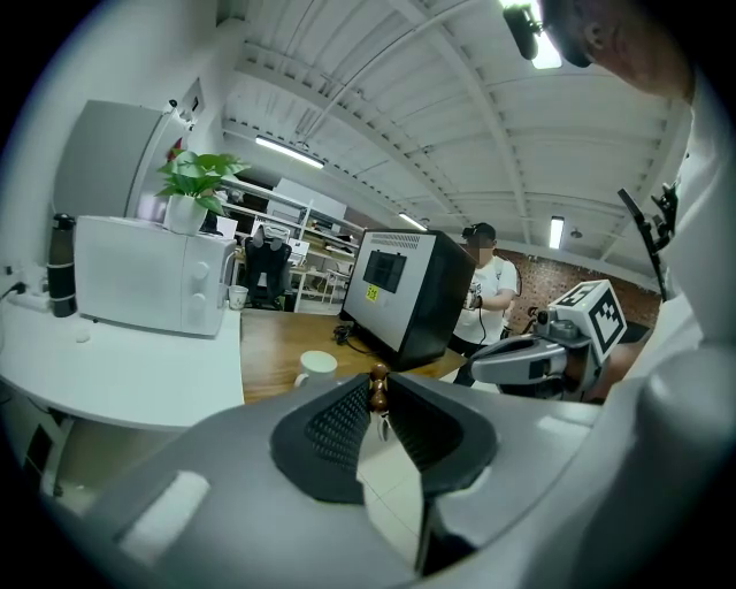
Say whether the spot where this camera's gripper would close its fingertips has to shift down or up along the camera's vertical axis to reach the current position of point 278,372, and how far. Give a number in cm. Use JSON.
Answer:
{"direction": "down", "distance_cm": 15.2}

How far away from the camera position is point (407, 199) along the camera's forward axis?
12.525 ft

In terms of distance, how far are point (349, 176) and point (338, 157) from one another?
61.4 cm

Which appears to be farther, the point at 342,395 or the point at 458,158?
the point at 458,158

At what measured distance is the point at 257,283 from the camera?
1728mm

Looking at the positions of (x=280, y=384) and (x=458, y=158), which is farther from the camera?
(x=458, y=158)

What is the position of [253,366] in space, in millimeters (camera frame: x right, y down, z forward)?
(-304, 189, 381)

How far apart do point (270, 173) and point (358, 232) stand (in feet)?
8.220

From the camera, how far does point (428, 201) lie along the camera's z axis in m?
3.558

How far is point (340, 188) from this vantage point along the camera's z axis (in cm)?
375.0

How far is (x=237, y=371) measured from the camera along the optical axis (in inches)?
12.41

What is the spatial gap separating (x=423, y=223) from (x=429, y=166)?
224.1 cm

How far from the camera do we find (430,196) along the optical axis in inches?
128.82

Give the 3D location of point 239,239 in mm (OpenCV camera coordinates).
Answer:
(-2202, -904, 2445)

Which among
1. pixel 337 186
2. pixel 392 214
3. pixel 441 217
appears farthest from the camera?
pixel 392 214

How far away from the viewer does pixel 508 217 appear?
2.850 metres

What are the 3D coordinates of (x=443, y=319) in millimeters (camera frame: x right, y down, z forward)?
(279, 99, 642)

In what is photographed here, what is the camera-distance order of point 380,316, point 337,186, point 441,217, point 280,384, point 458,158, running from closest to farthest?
point 280,384 → point 380,316 → point 458,158 → point 337,186 → point 441,217

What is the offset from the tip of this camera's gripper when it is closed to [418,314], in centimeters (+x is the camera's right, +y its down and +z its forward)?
(13.8, 1.2, 41.8)

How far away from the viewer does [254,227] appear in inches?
89.90

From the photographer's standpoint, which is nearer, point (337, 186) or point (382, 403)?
point (382, 403)

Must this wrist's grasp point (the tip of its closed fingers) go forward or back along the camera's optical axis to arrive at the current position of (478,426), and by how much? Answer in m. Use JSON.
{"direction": "back", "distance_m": 0.064}

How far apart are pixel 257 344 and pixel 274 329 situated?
4.92 inches

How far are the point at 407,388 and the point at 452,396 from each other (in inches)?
1.13

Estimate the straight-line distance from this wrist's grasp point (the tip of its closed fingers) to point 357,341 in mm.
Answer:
648

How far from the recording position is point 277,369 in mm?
408

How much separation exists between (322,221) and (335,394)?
3.968 m
